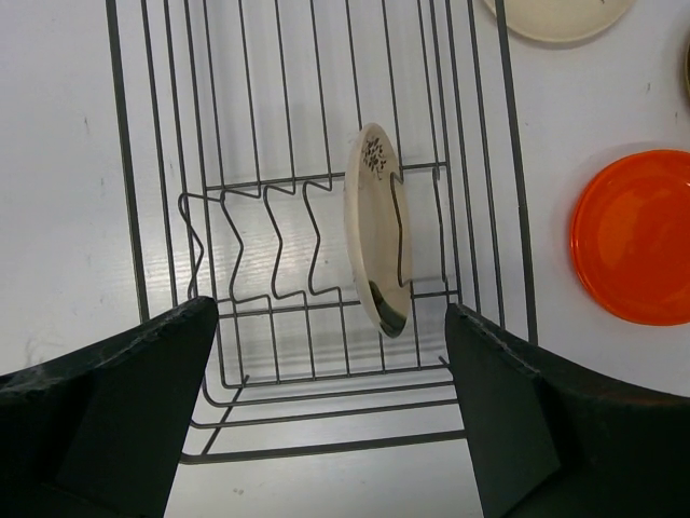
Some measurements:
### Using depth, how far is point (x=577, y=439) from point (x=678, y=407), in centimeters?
Approximately 2.2 cm.

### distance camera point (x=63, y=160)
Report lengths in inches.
Maybe 14.7 in.

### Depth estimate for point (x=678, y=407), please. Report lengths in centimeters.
Approximately 4.5 cm.

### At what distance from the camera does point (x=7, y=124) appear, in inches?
Its depth is about 14.7 in.

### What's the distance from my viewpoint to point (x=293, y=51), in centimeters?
Around 37.4 cm.

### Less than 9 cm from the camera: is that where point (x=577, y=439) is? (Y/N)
Y.

